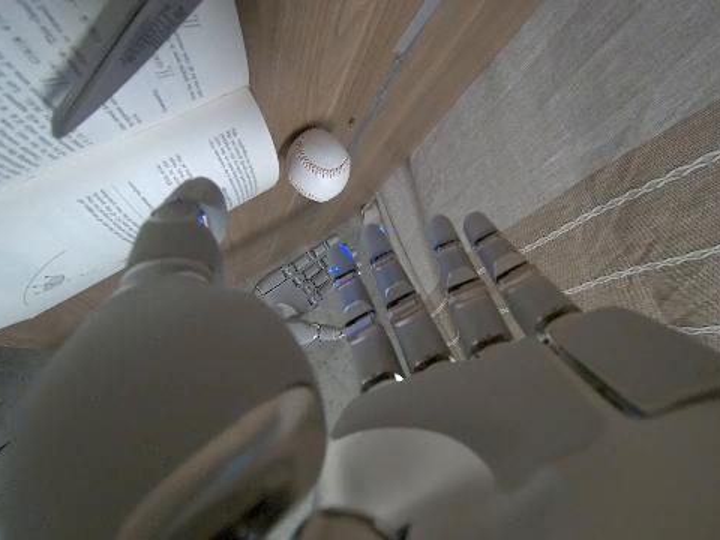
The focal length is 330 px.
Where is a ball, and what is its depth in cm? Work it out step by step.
Pixel: (320, 162)
Edges: (294, 188), (340, 142)
Span in pixels = sqrt((340 - 294)^2 + (188 - 142)^2) = 65 px
True span ≈ 6.9 cm
Depth = focal length * true span / span in pixels = 330 * 6.9 / 65 = 35.0 cm
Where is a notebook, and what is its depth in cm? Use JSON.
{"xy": [56, 179], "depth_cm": 19.1}
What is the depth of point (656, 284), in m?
0.53
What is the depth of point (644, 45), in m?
0.41
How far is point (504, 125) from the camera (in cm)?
59.6
